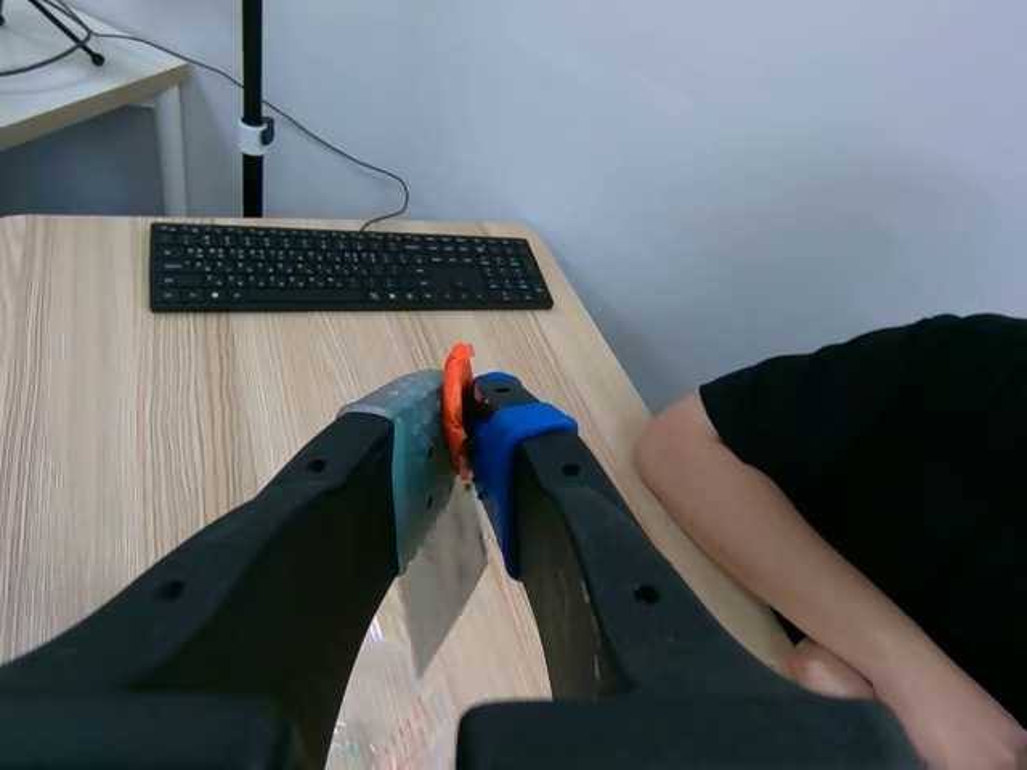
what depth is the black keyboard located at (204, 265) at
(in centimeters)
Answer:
Roughly 60.4 centimeters.
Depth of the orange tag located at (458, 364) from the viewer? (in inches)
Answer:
Approximately 5.0 inches.
